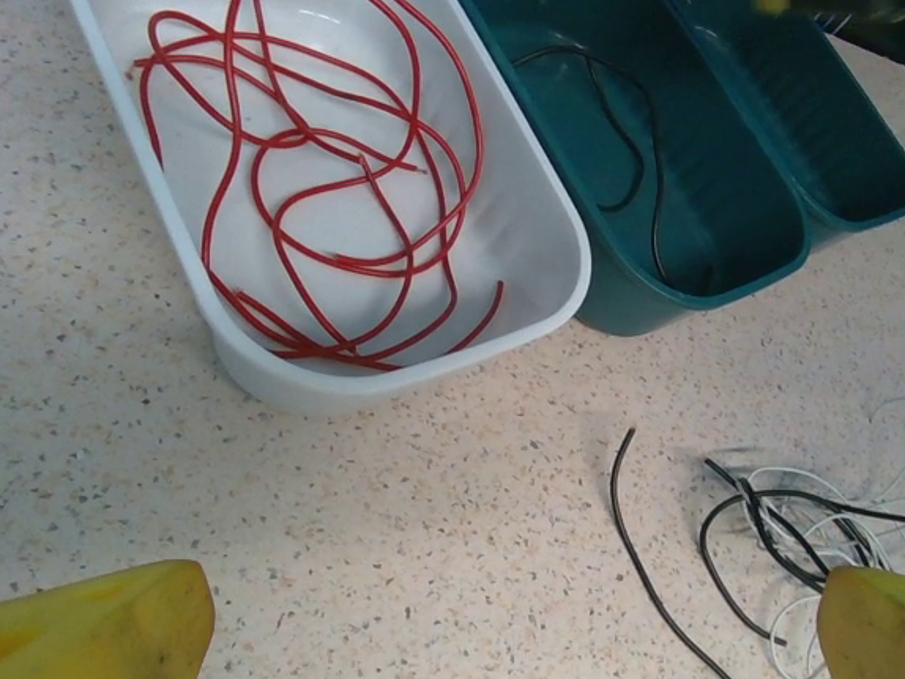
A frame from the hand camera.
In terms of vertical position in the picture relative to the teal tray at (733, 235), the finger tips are further down.
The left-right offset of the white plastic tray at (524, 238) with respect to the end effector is 0.4 cm to the right.
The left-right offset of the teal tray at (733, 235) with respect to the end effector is 14.0 cm to the right.
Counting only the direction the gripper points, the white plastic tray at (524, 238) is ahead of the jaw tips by 22.9 cm.
